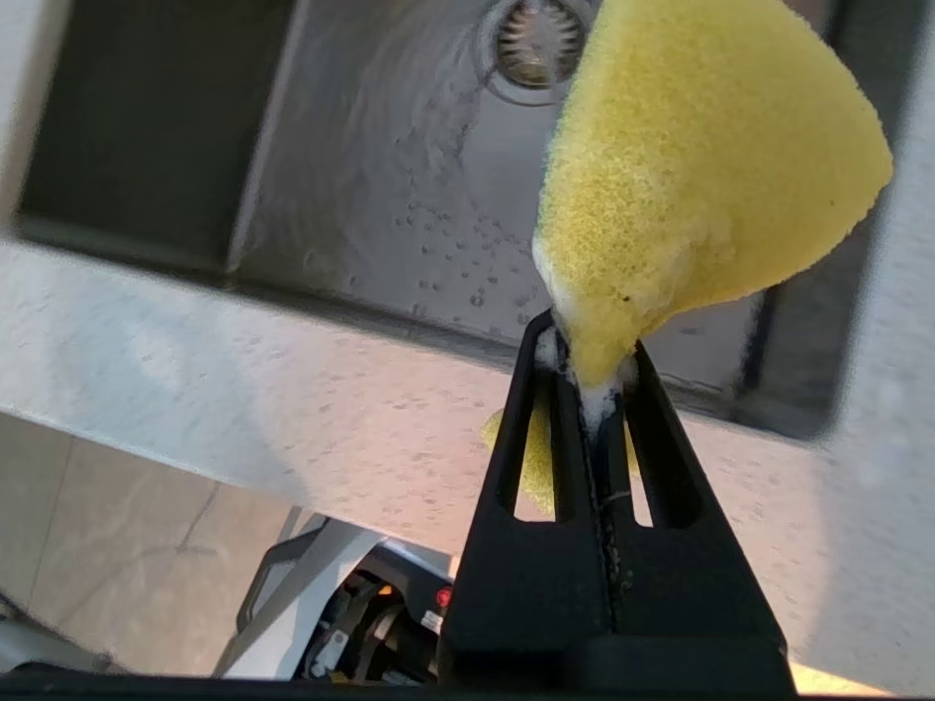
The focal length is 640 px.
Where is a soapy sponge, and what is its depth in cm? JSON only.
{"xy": [695, 168], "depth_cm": 9.4}
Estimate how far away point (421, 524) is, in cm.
33.9
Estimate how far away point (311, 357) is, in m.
0.354
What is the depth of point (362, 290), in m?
0.580
